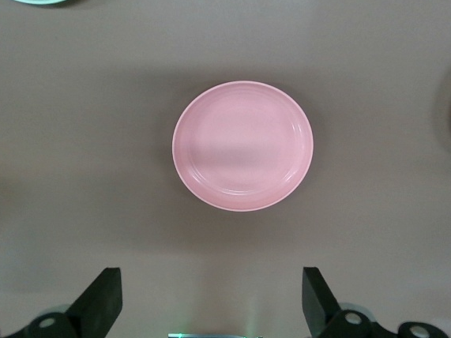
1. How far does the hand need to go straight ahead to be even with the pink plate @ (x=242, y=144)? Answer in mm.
Close to 291 millimetres.
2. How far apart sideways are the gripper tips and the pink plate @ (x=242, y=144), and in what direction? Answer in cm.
Estimate: 2.5 centimetres right.
